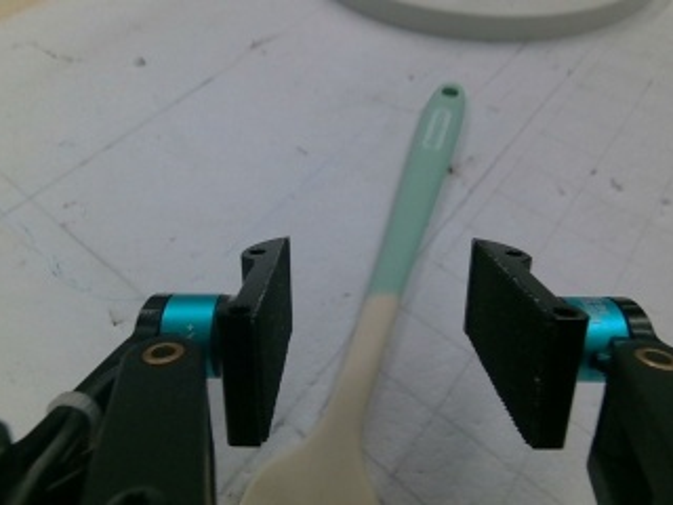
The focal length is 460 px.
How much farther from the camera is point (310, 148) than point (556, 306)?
10.8 centimeters

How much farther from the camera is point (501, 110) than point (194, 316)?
11.2 centimeters

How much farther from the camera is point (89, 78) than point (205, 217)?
4.9 centimeters

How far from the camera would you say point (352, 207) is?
16.2 centimeters

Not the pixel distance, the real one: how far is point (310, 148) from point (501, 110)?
8.2 centimeters

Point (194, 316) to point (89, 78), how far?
18.4 centimeters

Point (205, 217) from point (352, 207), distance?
5.2 centimeters

